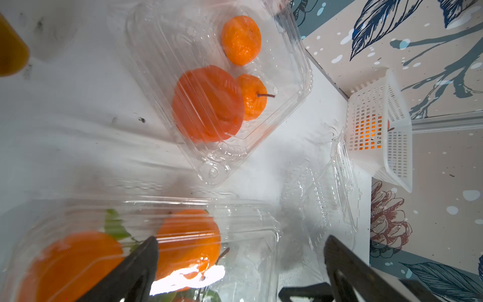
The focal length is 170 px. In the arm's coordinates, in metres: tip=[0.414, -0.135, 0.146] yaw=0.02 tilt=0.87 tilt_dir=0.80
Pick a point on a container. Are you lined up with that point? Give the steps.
Container: pixel (182, 33)
Going straight down, the gripper lands at: (167, 204)
Error right in the picture ~ 0.008 m
Error up in the picture ~ 0.196 m
Picture right, in the arm's axes = (cos(yaw), sin(yaw)) = (cos(0.02), sin(0.02)) = (1.000, 0.020)
Picture up, in the arm's axes = (-sin(yaw), cos(yaw)) = (-0.020, 1.000)
Move = error right * picture right + error up * picture up = 0.008 * (1.000, 0.020) + 0.196 * (-0.020, 1.000) = (0.004, 0.196) m
Goal = tip + move = (0.414, -0.135) + (0.004, 0.196) = (0.418, 0.061) m
Distance to move = sqrt(0.004**2 + 0.196**2) = 0.196 m
Lined up (within 0.02 m)? 0.196 >= 0.02, so no
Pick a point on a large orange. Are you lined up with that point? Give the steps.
Large orange: pixel (208, 109)
Going straight down, the gripper lands at: (167, 204)
Error right in the picture ~ 0.013 m
Error up in the picture ~ 0.090 m
Picture right, in the arm's axes = (cos(yaw), sin(yaw)) = (cos(0.02), sin(0.02)) = (1.000, 0.020)
Picture up, in the arm's axes = (-sin(yaw), cos(yaw)) = (-0.020, 1.000)
Move = error right * picture right + error up * picture up = 0.013 * (1.000, 0.020) + 0.090 * (-0.020, 1.000) = (0.011, 0.090) m
Goal = tip + move = (0.414, -0.135) + (0.011, 0.090) = (0.425, -0.045) m
Distance to move = sqrt(0.011**2 + 0.090**2) = 0.091 m
Lined up (within 0.02 m)? 0.091 >= 0.02, so no
